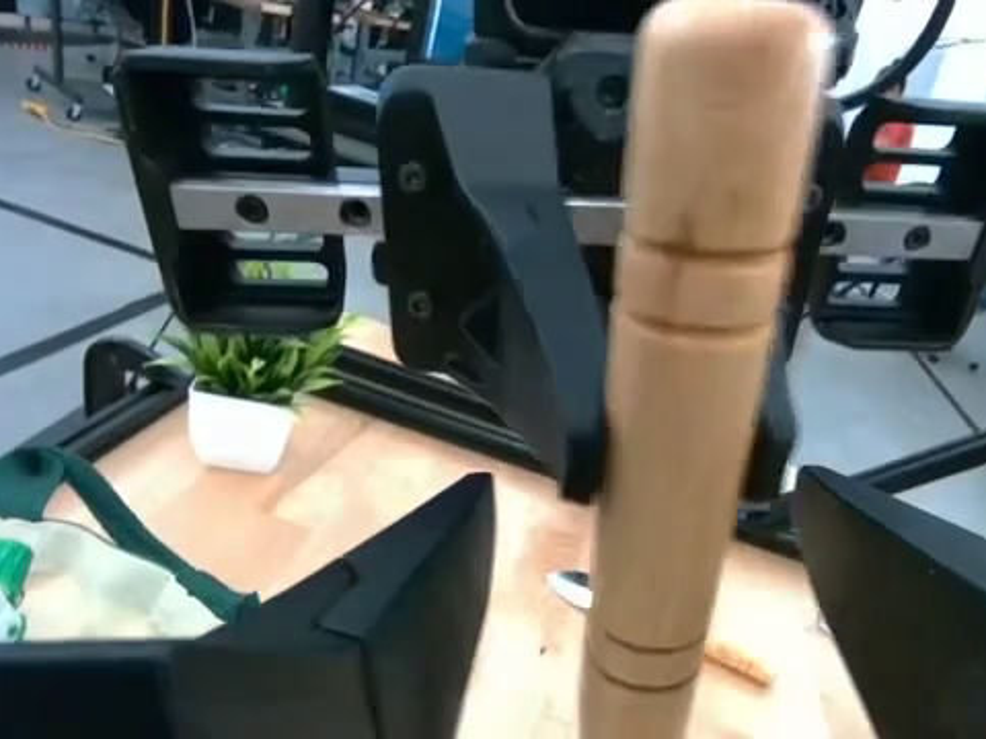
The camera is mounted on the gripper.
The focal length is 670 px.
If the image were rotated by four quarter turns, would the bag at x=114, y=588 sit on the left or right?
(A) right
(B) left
B

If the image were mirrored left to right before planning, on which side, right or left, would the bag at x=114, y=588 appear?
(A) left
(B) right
B

